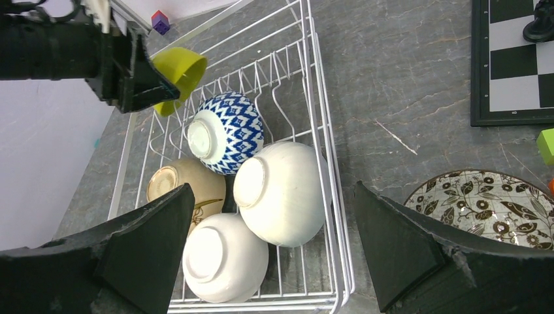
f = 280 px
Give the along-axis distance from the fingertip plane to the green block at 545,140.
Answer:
8.1 cm
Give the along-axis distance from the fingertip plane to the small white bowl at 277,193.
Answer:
6.2 cm
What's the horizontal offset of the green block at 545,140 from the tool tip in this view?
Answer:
right: 23.2 cm
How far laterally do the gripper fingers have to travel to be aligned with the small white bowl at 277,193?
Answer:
right: 0.4 cm
